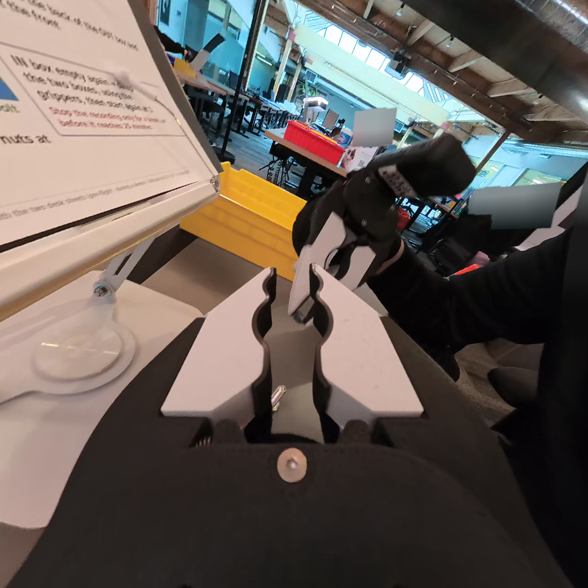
Query: The printed instruction sheet @ (79, 105) and the yellow bin @ (251, 219): distance (mm)?
Result: about 291 mm
Query: dist the red bin @ (313, 140) to point (577, 523) (mm)?
Result: about 1845 mm
Query: Estimate the camera's range to point (135, 56). Answer in mm.
Result: about 195 mm
Query: What's the distance from my viewpoint to the printed instruction sheet @ (79, 105) (mm)?
Result: about 142 mm
